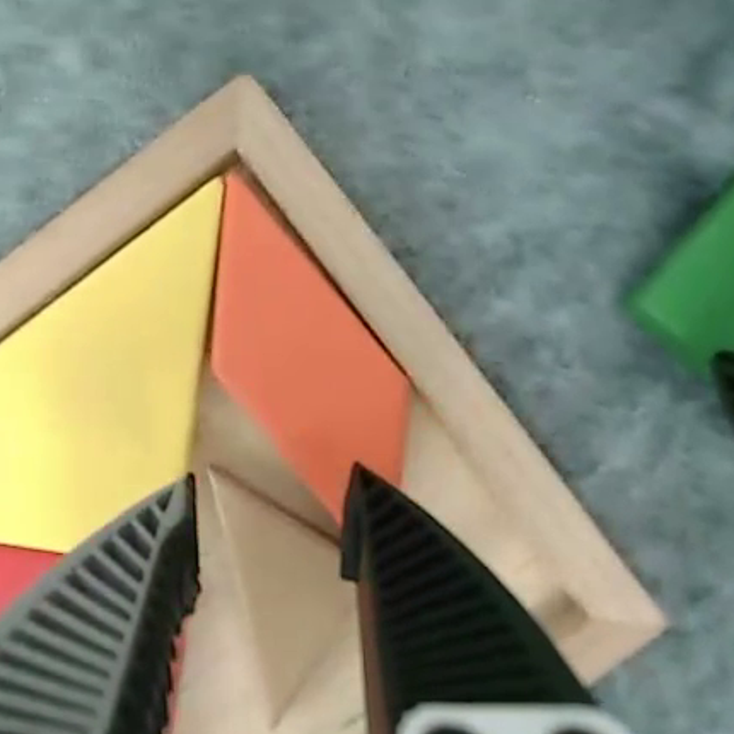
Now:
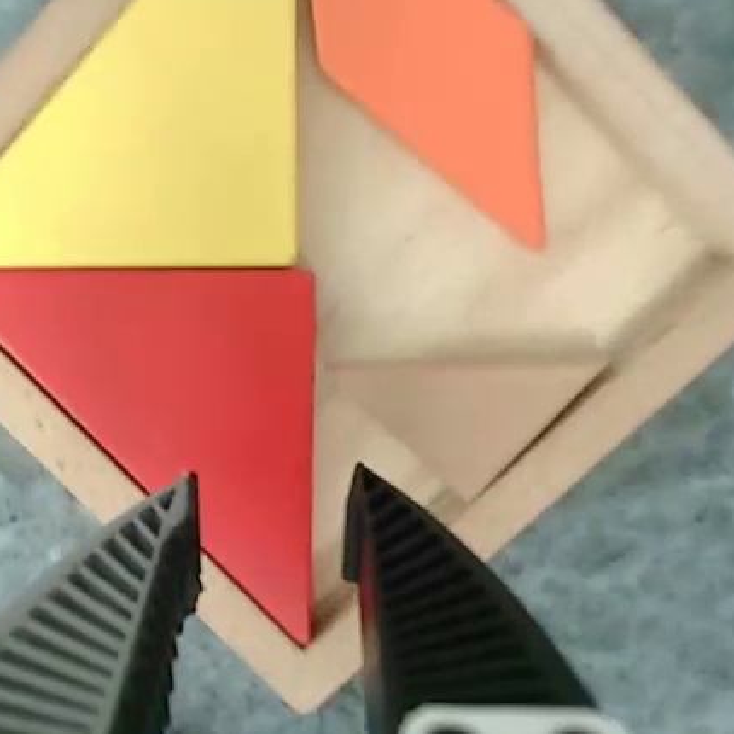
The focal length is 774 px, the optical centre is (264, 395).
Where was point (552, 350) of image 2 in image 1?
hidden
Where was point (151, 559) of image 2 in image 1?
on the gripper
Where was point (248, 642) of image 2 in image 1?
out of view
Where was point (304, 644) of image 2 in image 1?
out of view
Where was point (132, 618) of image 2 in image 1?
on the gripper
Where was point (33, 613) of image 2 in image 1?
on the gripper
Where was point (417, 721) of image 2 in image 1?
on the gripper
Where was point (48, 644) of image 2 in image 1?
on the gripper
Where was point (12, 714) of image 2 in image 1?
on the gripper
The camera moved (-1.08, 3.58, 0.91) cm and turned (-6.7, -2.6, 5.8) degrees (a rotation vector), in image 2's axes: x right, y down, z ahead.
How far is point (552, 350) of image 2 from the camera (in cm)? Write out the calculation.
Same point in image 1: hidden, so can't triangulate
Depth by eye: about 12.9 cm
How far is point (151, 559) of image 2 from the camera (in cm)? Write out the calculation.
Same point in image 1: it moves with the camera, so can't triangulate
Depth by eye: about 10.2 cm
